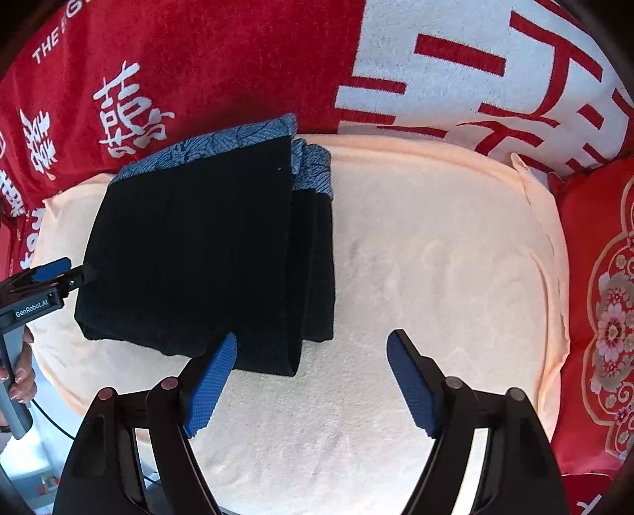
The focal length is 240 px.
**Pick the farther one: the point at <247, 264> or the point at <327, 209>.**
Probably the point at <327, 209>.

**How far is the point at <406, 457> away from the point at <327, 209>?**
Just about 0.236 meters.

**depth check: the point at <385, 215> vs the point at <301, 209>, which is farther**
The point at <385, 215> is further.

